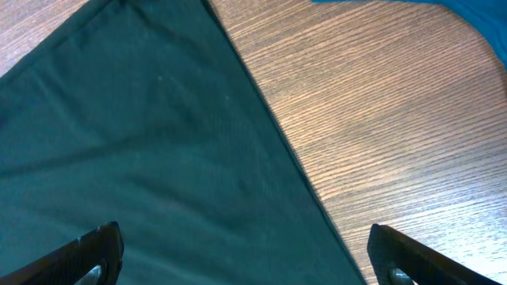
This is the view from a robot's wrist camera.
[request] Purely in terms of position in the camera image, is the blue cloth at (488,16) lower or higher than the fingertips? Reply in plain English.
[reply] In the camera image, the blue cloth at (488,16) appears higher than the fingertips.
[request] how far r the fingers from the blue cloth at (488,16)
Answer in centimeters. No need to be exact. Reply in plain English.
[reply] 22 cm from the fingertips.
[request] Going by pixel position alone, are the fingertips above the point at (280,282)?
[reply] Yes.
